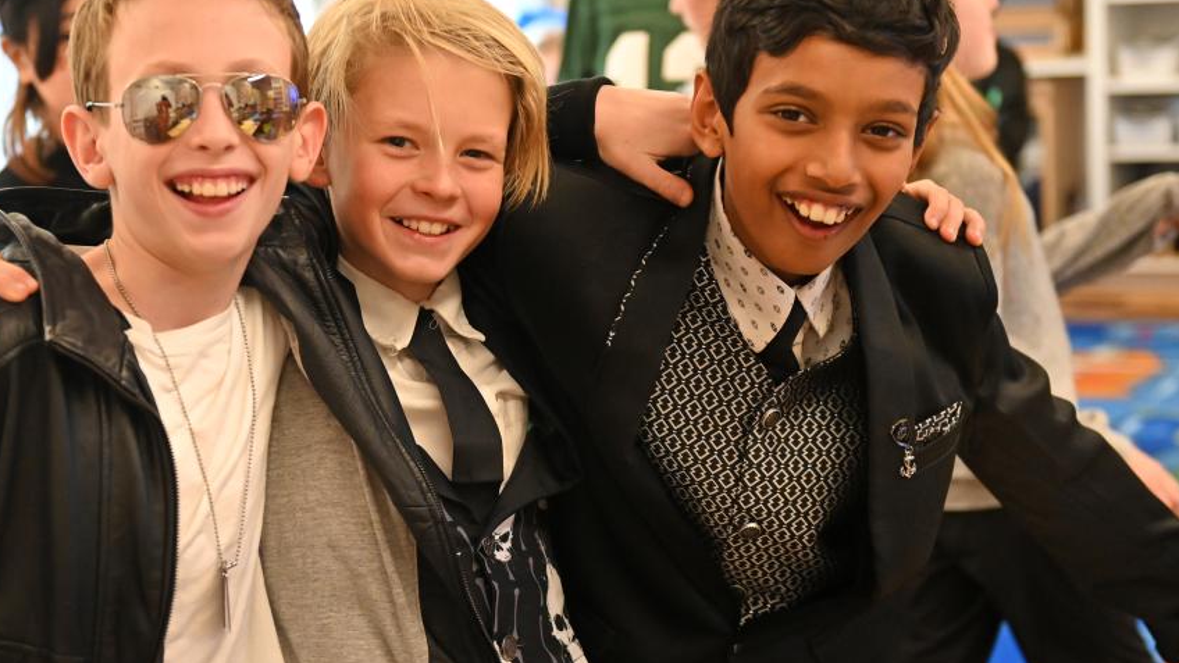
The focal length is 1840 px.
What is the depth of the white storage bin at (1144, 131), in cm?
735.5
